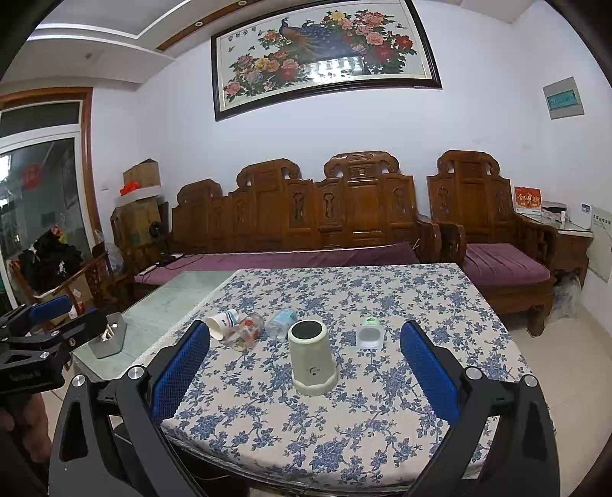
1. In this image, is the surface at column 354, row 172 over 2.5 m away from the camera?
no
2. Depth of the surface at column 304, row 344 from the viewer? (Unit: metres) Digits only.
0.37
3. From the camera, how far is the surface at column 132, row 345? (Unit: metres) Digits only.
0.58
4. distance from camera to the surface at column 438, row 233? (Unit: metres) Digits only.
0.92
5. Work out how far the surface at column 253, row 206 is from the camera's viewpoint. (Unit: metres) Digits only.
1.80
6. What is the distance between the camera and the surface at column 155, row 166? (Unit: metres) Digits only.
1.98
7. What's the straight distance from the surface at column 304, row 344 over to the surface at column 405, row 153? (Unit: metres) Digits only.
1.54
8. the depth at the surface at column 405, row 153? (Unit: metres) Digits only.
1.43
